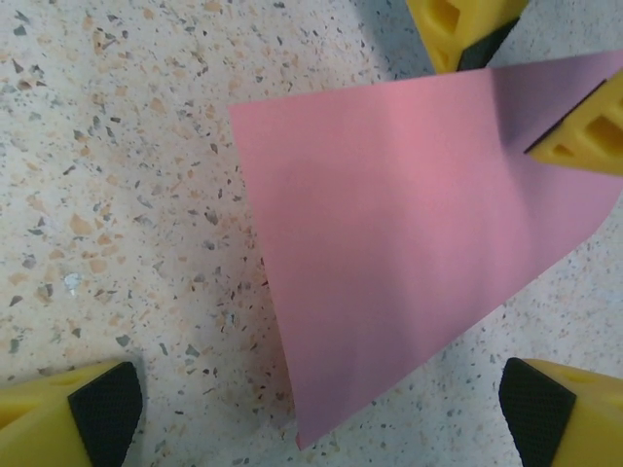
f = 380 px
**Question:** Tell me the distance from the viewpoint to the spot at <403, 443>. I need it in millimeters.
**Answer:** 139 mm

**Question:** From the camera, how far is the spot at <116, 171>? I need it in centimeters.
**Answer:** 9.7 cm

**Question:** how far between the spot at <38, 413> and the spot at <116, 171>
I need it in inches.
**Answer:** 2.2 in

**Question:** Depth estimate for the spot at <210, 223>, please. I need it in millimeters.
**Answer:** 109 mm

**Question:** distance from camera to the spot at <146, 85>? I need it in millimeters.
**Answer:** 103 mm

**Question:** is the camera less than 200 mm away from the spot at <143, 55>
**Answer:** Yes

